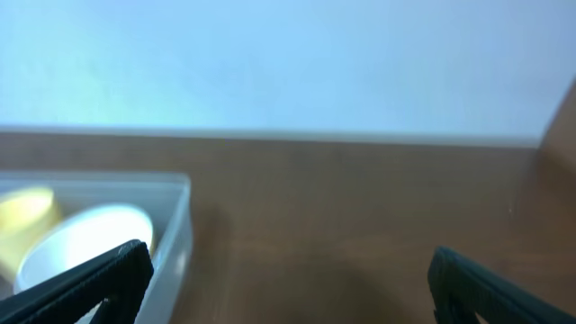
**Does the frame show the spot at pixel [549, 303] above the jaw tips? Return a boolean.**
false

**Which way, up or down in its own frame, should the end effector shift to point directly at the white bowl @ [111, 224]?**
down

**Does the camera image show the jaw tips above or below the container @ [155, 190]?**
below

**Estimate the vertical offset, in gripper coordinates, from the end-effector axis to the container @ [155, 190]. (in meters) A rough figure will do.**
down: 0.10

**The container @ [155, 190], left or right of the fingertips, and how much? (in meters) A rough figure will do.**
left: 0.15

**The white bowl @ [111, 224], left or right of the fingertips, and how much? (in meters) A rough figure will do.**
left: 0.20

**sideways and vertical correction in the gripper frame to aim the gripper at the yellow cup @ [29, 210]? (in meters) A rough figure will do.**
left: 0.30, down: 0.12

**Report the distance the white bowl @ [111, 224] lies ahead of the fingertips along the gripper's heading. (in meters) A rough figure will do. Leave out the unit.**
0.20

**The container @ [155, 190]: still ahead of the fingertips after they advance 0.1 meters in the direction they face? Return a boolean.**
true

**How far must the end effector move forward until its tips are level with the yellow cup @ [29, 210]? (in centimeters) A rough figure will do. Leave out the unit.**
21

